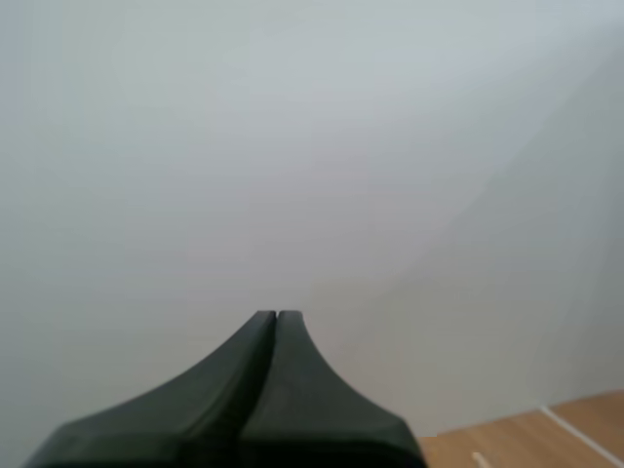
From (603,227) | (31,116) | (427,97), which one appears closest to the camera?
(31,116)

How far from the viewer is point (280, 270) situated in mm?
490

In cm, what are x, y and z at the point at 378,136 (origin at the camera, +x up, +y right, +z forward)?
(12.1, 7.6, 47.8)

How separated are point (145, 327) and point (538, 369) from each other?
24.81 inches

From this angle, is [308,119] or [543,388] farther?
[543,388]

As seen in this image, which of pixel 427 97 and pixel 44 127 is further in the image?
pixel 427 97

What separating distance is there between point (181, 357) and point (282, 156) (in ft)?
0.942

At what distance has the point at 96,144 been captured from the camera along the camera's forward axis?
40.7 cm

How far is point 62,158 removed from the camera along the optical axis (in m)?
0.403

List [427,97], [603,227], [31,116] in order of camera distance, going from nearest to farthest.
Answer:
[31,116], [427,97], [603,227]

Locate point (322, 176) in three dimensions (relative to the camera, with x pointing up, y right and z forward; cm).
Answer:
(6.8, 0.5, 47.3)

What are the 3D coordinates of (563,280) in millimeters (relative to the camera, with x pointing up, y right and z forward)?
(-80, 401, 615)

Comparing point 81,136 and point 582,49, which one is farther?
point 582,49

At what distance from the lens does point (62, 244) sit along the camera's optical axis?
426 mm

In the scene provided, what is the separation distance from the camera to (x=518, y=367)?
63.5cm

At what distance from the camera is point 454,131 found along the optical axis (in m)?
0.501

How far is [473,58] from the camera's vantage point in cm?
48.2

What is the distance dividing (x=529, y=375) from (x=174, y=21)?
73.9cm

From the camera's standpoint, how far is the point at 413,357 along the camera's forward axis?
58.1 cm

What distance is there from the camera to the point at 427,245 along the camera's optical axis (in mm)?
535

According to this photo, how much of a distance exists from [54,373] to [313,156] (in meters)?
0.421

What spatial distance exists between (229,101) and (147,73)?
8.9cm

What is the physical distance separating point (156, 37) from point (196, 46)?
0.133ft
